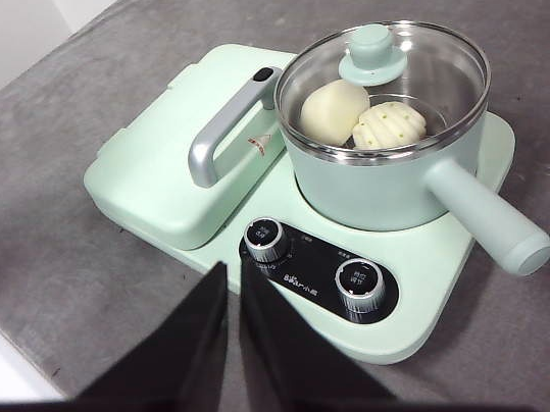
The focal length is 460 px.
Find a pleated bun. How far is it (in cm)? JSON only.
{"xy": [389, 124], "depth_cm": 35.2}
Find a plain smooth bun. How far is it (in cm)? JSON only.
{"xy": [335, 110], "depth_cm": 38.3}
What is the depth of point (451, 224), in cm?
35.4
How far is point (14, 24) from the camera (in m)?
1.490
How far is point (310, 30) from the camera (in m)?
0.698
